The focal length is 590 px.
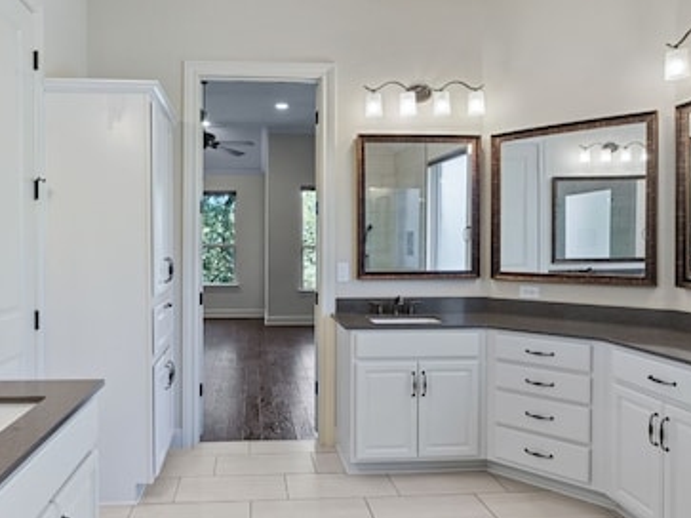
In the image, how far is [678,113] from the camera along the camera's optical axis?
3.18 metres

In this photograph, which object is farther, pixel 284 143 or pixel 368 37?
pixel 284 143

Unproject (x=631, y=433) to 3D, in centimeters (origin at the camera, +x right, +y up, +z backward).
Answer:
(127, -78, -281)

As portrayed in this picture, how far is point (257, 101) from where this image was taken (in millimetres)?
6572

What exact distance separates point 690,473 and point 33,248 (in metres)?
2.92

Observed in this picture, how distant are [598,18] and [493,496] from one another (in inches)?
105

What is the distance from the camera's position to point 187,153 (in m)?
3.60

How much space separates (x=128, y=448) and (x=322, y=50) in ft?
8.53

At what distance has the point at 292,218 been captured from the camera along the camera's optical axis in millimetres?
9143

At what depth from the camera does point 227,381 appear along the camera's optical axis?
5.52 meters

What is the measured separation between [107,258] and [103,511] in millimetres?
1238

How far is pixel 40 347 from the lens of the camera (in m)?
2.69

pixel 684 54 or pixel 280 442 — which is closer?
pixel 684 54

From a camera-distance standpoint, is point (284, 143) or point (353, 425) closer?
point (353, 425)

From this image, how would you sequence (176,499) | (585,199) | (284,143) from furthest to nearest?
(284,143)
(585,199)
(176,499)

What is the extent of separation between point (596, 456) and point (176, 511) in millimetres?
2071

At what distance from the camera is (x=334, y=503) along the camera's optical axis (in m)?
3.01

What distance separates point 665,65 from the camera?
314 cm

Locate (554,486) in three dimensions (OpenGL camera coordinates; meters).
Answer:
(1.09, -1.20, -3.25)

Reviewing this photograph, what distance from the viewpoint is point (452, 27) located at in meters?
3.85

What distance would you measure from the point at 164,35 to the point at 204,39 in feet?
0.82

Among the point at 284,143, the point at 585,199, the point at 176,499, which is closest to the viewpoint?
the point at 176,499

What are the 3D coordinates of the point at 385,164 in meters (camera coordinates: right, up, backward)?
(0.24, 0.60, -3.79)
